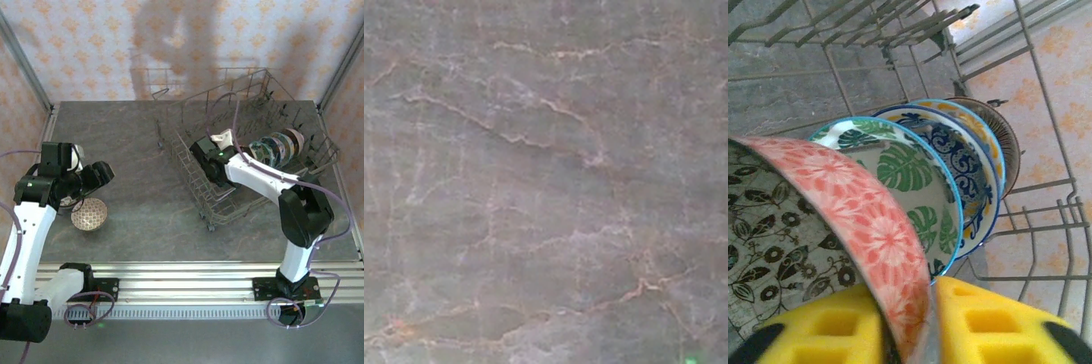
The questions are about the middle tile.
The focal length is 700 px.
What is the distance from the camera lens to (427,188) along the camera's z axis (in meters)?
0.310

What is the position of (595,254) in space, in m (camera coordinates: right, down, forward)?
(0.024, 0.036, 0.343)

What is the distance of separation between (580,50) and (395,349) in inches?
6.52

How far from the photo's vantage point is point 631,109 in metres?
0.359

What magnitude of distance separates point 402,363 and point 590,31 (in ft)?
0.594

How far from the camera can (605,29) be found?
35.7cm

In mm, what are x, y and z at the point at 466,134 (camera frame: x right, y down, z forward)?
(-35, -20, 320)

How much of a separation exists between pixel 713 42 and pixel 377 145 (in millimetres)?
192

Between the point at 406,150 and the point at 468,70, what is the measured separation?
0.154 feet

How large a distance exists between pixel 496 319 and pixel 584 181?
80 mm

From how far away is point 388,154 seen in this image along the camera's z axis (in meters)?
0.304

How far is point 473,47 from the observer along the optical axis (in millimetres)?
326

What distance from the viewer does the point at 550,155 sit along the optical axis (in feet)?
1.107

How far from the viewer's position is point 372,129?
30.2cm

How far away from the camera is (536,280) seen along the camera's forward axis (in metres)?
0.328

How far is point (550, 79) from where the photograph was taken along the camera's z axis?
0.341 metres

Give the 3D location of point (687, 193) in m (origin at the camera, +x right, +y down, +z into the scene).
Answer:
(0.076, 0.006, 0.371)

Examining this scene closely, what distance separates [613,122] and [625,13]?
0.184 ft
